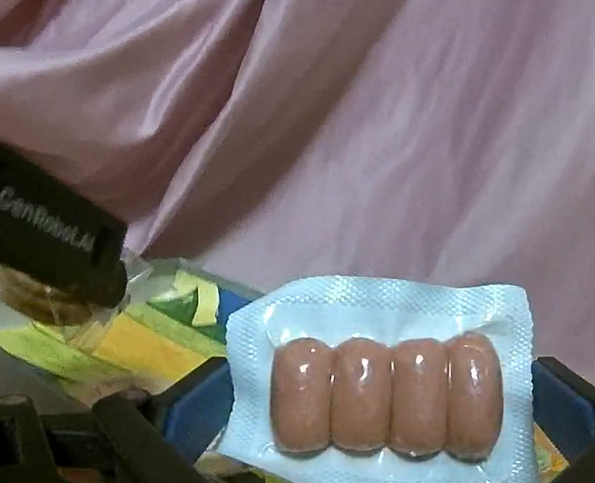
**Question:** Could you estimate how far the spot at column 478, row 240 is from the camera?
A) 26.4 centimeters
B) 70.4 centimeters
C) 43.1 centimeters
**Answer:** C)

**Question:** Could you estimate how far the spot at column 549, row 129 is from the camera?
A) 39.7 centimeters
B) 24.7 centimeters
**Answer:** A)

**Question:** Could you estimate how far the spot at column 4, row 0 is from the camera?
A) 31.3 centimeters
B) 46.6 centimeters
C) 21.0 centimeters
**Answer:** B)

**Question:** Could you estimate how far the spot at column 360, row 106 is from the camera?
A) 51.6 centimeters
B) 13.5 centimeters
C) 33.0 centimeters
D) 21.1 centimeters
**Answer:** A)

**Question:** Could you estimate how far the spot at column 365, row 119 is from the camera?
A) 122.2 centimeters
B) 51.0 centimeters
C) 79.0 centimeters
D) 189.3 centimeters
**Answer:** B)

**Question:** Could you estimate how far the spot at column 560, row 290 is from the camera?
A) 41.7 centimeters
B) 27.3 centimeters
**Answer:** A)

